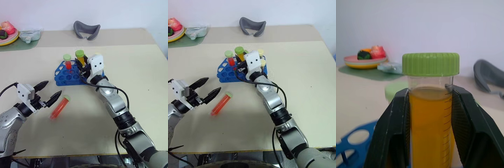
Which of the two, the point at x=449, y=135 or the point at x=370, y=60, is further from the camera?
point at x=370, y=60
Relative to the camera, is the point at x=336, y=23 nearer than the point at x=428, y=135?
nope
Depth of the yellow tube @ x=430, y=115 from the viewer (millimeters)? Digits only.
78
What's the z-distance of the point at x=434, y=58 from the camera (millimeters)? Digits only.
70
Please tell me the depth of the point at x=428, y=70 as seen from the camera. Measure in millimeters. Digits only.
71
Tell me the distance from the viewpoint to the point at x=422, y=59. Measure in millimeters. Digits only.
71
